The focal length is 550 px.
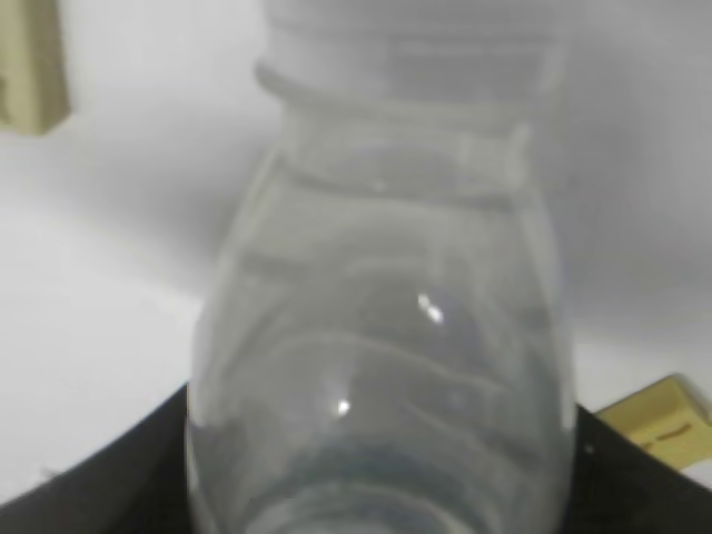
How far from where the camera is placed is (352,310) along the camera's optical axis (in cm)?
13.4

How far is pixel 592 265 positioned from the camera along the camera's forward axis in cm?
13.3

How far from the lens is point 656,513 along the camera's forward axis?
6.5 centimetres

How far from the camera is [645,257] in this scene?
0.429ft

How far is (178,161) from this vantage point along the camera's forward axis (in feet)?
0.411

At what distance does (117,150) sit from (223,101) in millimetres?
29

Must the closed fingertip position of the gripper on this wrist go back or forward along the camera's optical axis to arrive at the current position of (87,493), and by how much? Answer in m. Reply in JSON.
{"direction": "back", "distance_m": 0.052}

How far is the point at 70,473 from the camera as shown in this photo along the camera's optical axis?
7.4 cm

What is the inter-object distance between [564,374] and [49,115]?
5.49 inches

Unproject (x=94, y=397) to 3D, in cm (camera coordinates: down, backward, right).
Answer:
(4.7, -17.3, -8.2)

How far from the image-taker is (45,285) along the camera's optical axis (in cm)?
14.9

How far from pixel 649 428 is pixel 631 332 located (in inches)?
1.23

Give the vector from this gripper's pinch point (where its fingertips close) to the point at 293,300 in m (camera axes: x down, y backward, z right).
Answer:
(-0.018, -0.014, -0.018)

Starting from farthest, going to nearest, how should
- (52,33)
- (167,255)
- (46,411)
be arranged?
(46,411) → (167,255) → (52,33)

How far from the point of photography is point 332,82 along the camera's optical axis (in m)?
0.110

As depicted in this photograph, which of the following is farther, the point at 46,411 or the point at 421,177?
the point at 46,411

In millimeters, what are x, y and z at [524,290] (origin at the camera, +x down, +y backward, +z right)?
(11, -135, 41)

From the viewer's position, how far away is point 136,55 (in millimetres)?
112

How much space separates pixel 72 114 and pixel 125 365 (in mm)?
78

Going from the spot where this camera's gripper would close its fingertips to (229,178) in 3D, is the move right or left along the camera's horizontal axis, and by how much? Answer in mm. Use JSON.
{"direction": "left", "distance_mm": 32}

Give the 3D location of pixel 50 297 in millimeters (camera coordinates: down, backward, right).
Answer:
(14, -151, -84)

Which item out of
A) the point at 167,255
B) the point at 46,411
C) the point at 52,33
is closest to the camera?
the point at 52,33

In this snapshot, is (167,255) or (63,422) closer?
(167,255)

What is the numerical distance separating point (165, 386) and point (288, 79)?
10.4 centimetres

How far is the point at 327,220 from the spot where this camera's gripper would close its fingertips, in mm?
39

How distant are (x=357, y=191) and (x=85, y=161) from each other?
6.4cm

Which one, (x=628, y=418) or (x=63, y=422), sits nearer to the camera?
(x=628, y=418)
